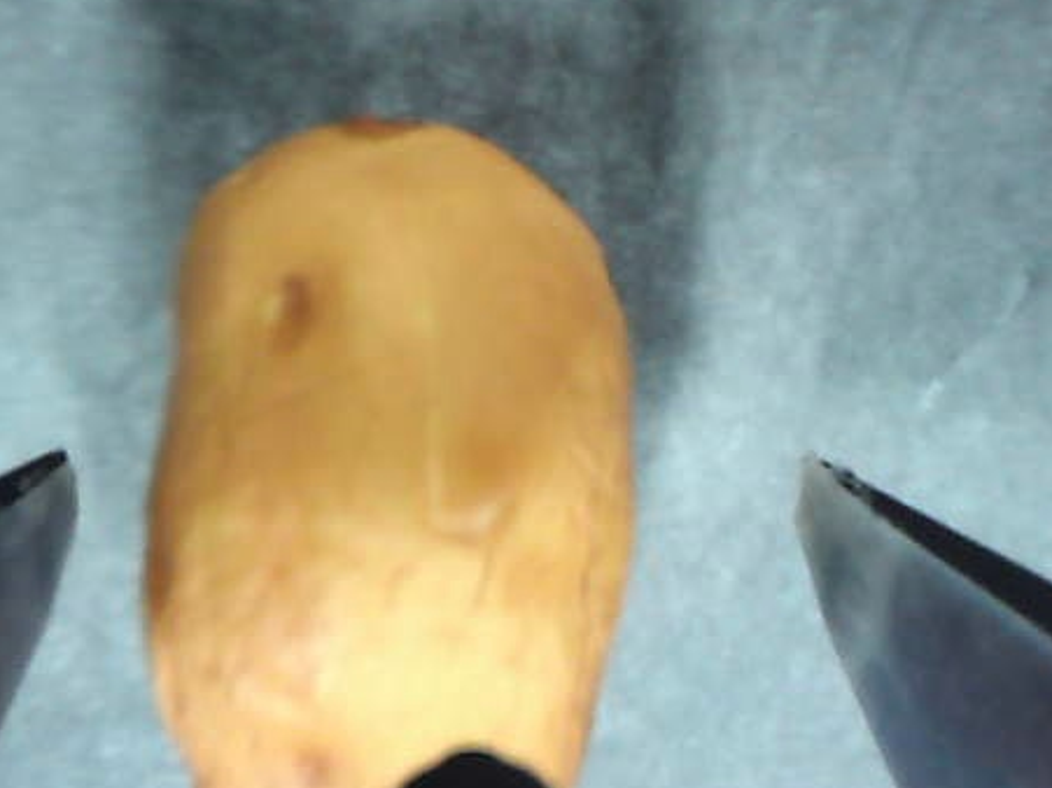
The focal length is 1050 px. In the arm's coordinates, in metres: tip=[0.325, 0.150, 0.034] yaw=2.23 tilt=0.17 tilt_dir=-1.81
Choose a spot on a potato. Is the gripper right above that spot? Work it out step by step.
Potato: pixel (388, 469)
Where the gripper would land: (458, 481)
Error right in the picture ~ -0.003 m
Error up in the picture ~ 0.015 m
Picture right, in the arm's axes = (cos(yaw), sin(yaw)) = (cos(2.23), sin(2.23)) = (-0.612, 0.790)
Picture up, in the arm's axes = (-sin(yaw), cos(yaw)) = (-0.790, -0.612)
Move = error right * picture right + error up * picture up = -0.003 * (-0.612, 0.790) + 0.015 * (-0.790, -0.612) = (-0.010, -0.012) m
Target = tip + move = (0.325, 0.150) + (-0.010, -0.012) = (0.315, 0.138) m
Distance to move = sqrt((-0.010)**2 + (-0.012)**2) = 0.016 m
Lined up (within 0.02 m)? 0.016 < 0.02, so yes
